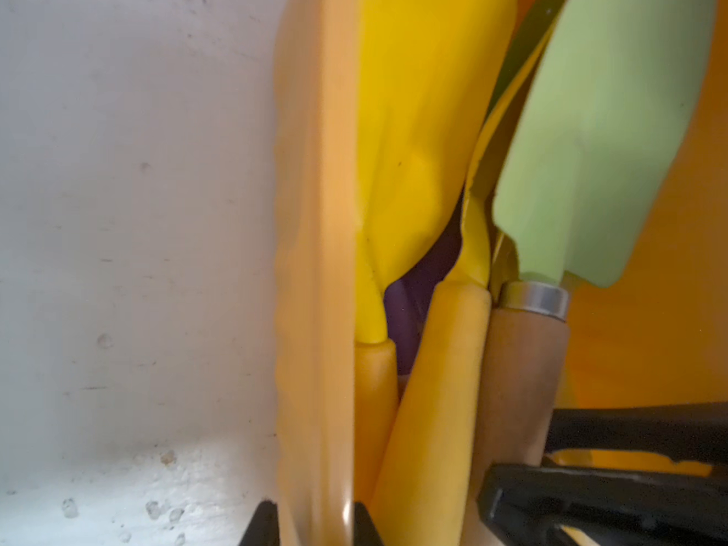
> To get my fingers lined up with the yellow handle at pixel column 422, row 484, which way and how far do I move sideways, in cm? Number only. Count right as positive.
+3.0
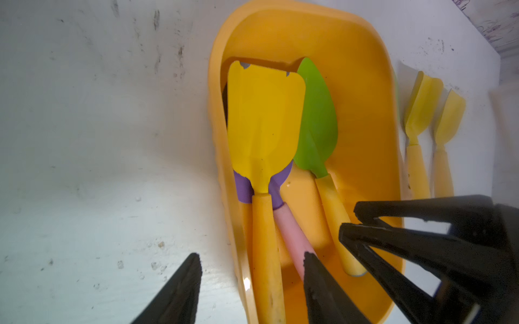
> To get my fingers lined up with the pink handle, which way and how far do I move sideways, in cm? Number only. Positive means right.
+3.9
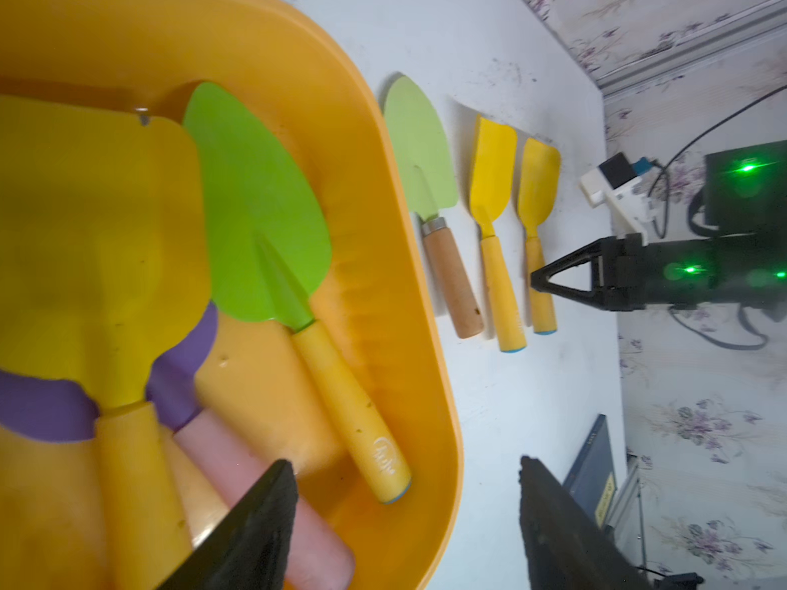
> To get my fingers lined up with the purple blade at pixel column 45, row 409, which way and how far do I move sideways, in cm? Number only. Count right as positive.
-12.6
